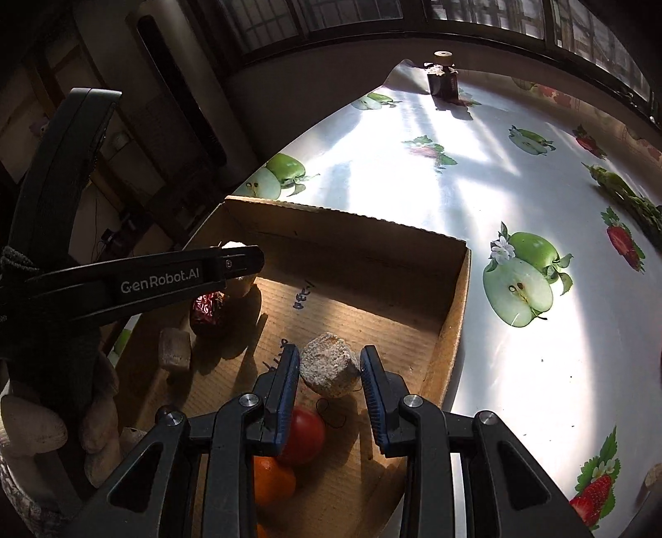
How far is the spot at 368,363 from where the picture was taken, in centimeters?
Approx. 10 centimeters
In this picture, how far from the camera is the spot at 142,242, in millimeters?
Approx. 1235 millimeters
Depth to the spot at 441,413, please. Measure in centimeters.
Approx. 7 centimeters
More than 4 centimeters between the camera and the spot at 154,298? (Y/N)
Y
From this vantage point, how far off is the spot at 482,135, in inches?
Approx. 10 inches
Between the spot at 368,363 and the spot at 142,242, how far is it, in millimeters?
Approx. 1633 millimeters
